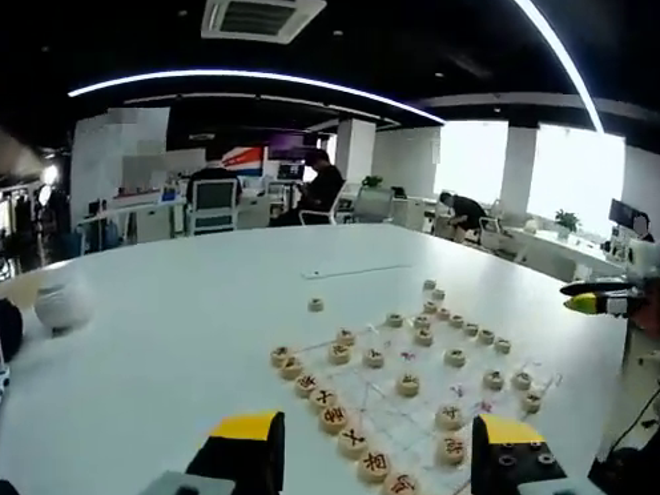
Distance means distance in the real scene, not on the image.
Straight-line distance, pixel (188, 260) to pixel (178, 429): 56.9 cm.
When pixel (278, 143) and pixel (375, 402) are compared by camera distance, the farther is pixel (278, 143).
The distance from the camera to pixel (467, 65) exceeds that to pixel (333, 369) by 257.3 cm.
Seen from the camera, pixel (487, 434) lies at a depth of 7.3 cm.
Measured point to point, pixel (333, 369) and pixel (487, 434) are 24.6 cm apart.
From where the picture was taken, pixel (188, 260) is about 69.4 cm away.
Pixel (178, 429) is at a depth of 19.5 cm.
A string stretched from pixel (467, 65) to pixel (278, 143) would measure 267.9 cm.
